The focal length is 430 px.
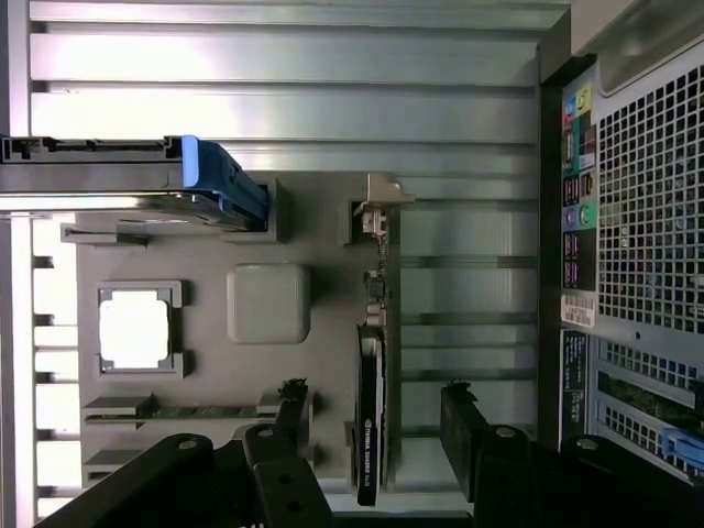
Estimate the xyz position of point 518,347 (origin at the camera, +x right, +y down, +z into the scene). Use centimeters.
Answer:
(11.7, 5.4, 30.2)

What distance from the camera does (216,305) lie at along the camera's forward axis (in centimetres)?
29.2

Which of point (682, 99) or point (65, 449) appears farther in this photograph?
point (65, 449)

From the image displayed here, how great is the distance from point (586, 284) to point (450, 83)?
161 mm

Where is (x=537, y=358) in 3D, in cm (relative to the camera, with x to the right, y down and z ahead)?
(12.5, 5.9, 28.9)

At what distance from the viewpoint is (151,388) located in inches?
11.39

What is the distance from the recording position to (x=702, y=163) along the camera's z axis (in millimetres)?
177

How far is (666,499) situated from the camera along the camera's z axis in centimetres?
7.9

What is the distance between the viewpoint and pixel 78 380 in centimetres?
29.0

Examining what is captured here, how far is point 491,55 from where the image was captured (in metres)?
0.297

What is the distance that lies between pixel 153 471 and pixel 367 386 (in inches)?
5.58

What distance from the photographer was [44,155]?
0.465 ft

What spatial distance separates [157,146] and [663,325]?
22.4 centimetres

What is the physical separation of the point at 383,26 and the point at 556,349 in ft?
0.815

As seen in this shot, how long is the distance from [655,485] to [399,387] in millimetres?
218

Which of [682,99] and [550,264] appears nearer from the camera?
[682,99]

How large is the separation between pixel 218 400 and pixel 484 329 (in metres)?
0.189

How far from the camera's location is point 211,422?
0.271 m

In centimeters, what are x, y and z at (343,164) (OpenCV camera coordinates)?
(-0.5, -7.2, 29.8)

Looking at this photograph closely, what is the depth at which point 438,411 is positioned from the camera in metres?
0.303
